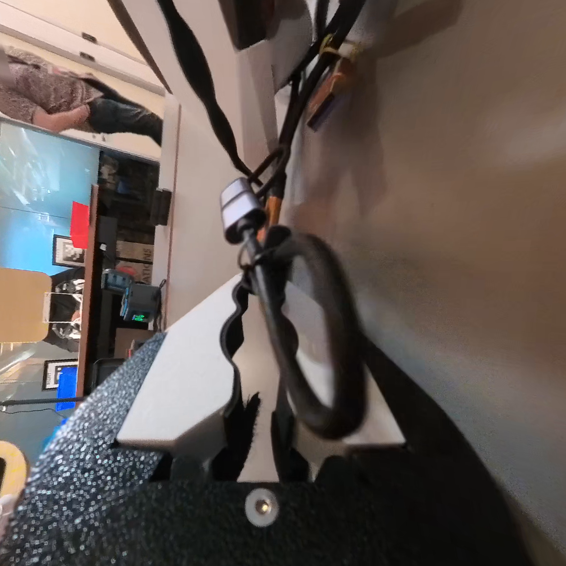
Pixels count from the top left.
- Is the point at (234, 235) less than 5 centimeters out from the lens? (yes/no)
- No.
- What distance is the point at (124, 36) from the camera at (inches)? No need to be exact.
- ~147 inches.
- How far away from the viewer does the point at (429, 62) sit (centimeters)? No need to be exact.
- ~11 centimeters.
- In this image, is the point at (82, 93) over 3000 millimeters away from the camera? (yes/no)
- No.
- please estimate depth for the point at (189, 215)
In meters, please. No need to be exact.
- ~0.36 meters.
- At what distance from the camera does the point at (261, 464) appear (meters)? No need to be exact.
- ~0.16 meters.
